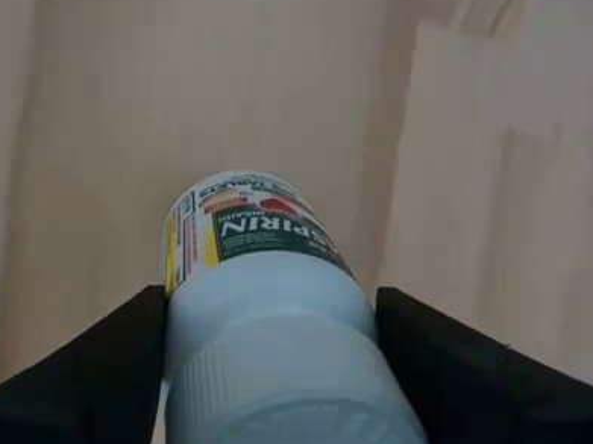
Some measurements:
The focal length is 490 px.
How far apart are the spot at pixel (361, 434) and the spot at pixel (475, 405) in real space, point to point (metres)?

That's roughly 0.017 m.

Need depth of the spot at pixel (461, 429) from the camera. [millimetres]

Depth: 77 mm.

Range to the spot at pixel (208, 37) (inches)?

The spot at pixel (208, 37) sits about 6.7 in away.

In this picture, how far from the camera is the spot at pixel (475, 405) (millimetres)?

About 74 mm from the camera.

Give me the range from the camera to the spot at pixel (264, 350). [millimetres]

About 74 mm.

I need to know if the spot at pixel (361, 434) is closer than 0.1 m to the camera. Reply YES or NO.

YES

